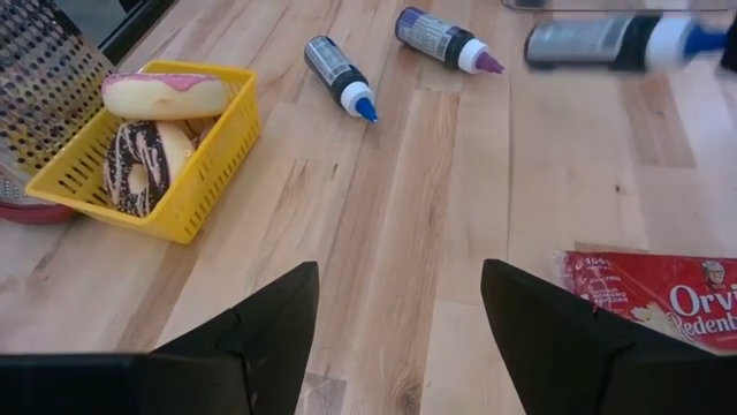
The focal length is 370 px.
**If the camera may only move in a straight line, which of the purple nozzle @ (487, 63) or the red snack packet @ (671, 293) is the shorter trip to bump?**
the red snack packet

**If the arm must stay on the far side of the purple nozzle @ (487, 63) from the chocolate donut @ (150, 151), which side of the purple nozzle @ (487, 63) should it be on, right or left?**
right

**After rotating the picture half a turn, is the purple nozzle @ (487, 63) on the left or right of the red snack packet @ (671, 293)?**
right

**If the photo were rotated a quarter turn clockwise, would the yellow basket @ (67, 182) end up nearer the bottom or top?**
top

**Project the centers of the red snack packet @ (671, 293) and the chocolate donut @ (150, 151) onto the image's horizontal axis. Which end of the resulting interval, right or left, comes from the red snack packet @ (671, 293)?**
right

